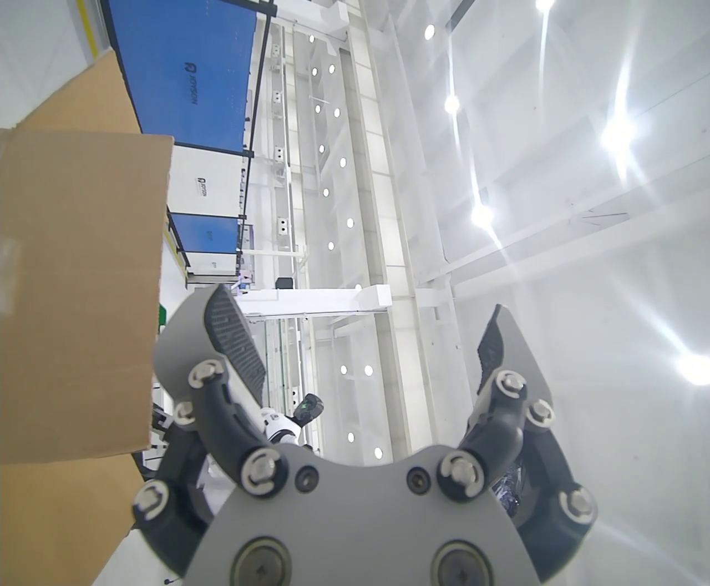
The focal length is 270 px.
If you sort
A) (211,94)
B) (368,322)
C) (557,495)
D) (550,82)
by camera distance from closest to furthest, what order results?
(557,495), (211,94), (550,82), (368,322)

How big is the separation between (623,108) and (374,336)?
5579mm

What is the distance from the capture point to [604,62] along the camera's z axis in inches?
108.81

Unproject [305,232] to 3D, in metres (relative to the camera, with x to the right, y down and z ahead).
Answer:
(-1.606, -1.695, 7.454)

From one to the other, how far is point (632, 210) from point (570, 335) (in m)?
1.699

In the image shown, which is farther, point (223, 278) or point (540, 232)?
point (223, 278)

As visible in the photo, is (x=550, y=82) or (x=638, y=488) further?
(x=550, y=82)

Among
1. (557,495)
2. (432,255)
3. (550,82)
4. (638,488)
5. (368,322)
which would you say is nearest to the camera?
(557,495)

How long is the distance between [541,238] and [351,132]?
5.176 metres

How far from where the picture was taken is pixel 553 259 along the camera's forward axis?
365.0cm

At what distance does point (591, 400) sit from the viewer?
3289 mm

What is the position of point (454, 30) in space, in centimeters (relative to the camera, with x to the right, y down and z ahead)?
(167.9, -489.4, 462.4)

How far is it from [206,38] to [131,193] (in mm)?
2546

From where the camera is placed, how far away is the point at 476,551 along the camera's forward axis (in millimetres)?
47

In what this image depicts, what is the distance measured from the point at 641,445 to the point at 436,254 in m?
4.127

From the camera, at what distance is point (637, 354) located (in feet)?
9.355

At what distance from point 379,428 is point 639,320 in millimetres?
5134

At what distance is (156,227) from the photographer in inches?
7.14

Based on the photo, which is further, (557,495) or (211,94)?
(211,94)

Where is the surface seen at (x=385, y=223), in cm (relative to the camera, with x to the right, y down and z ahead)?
(50.6, -156.6, 603.0)

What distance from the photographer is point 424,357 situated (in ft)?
19.465

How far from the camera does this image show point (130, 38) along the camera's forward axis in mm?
1655

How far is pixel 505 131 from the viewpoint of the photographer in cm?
402.4
